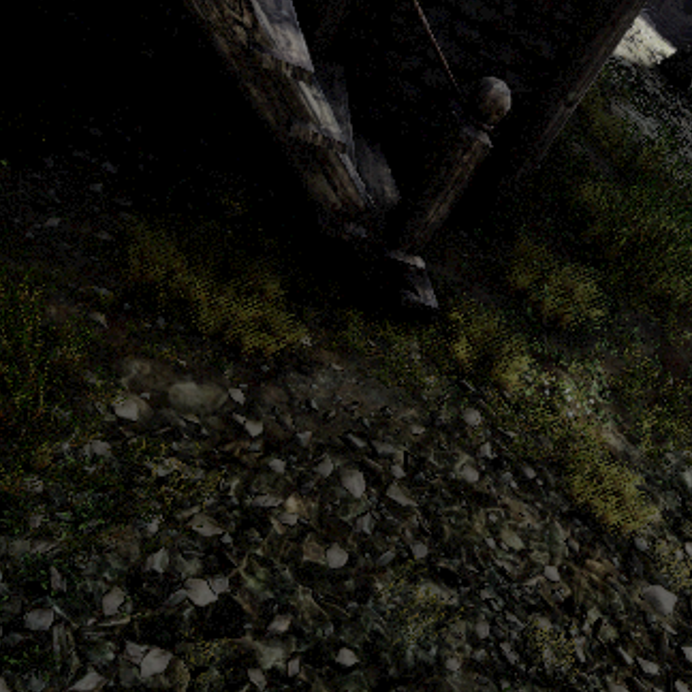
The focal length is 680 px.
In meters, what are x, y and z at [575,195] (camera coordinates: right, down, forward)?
(2.80, -1.76, 8.45)

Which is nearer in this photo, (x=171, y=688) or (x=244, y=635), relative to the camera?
(x=171, y=688)

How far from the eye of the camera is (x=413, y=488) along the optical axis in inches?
174

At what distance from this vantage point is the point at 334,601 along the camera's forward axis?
11.5 feet

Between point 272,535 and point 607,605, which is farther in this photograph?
point 607,605

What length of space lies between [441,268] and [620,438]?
7.82 feet

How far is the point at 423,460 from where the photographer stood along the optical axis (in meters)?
4.68

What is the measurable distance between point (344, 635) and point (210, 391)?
1.69m

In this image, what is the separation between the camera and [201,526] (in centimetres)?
337

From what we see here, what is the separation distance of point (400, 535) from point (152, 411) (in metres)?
1.62

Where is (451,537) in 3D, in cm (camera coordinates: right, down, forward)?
(69, 125, 425)

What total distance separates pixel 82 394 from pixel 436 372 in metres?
2.76

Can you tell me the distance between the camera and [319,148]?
477 centimetres

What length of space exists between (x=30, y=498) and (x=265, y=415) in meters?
1.47

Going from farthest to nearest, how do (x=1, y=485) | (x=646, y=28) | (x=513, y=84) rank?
1. (x=646, y=28)
2. (x=513, y=84)
3. (x=1, y=485)

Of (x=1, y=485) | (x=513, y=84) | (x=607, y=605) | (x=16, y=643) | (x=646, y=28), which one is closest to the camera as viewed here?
(x=16, y=643)

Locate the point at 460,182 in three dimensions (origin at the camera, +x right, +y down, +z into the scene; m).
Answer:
(0.84, -1.14, 5.14)

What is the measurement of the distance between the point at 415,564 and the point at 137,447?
5.62 feet

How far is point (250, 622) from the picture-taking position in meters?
3.21

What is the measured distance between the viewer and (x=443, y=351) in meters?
5.59

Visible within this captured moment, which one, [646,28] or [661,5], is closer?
[646,28]

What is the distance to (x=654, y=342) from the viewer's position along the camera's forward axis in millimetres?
7330

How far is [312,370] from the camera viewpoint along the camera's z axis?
485 centimetres
